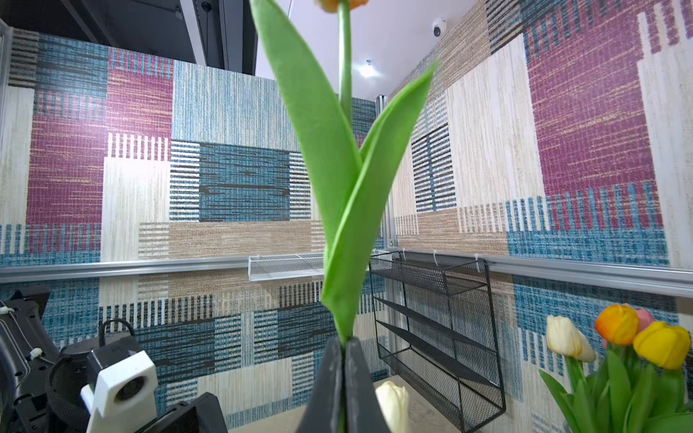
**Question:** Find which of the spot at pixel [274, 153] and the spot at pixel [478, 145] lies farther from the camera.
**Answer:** spot at pixel [274, 153]

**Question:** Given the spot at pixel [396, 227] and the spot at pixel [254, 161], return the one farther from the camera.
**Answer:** spot at pixel [396, 227]

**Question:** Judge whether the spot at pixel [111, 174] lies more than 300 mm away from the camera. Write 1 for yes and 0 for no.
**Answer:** 1

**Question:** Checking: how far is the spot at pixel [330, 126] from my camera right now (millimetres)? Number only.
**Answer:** 82

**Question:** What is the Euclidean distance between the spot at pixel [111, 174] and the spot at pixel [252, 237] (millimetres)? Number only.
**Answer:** 372

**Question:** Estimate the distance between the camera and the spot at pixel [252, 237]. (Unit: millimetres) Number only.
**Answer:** 741

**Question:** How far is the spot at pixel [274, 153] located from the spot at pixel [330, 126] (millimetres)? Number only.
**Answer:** 748

